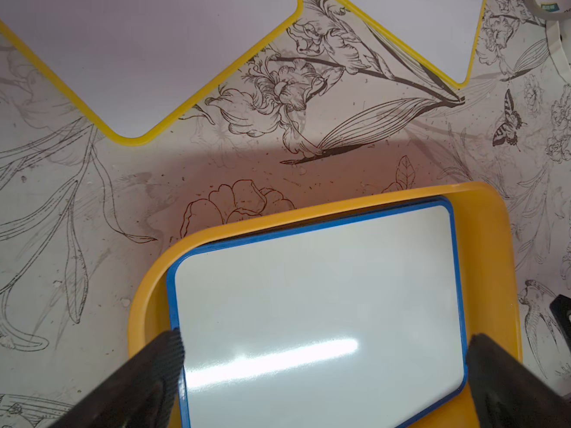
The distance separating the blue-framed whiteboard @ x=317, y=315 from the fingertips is 7.2 inches.
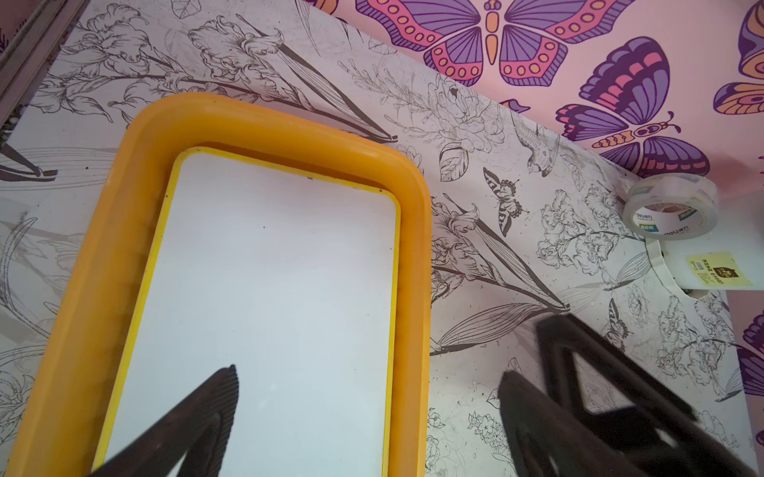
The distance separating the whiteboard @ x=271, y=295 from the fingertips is 6.9 inches.
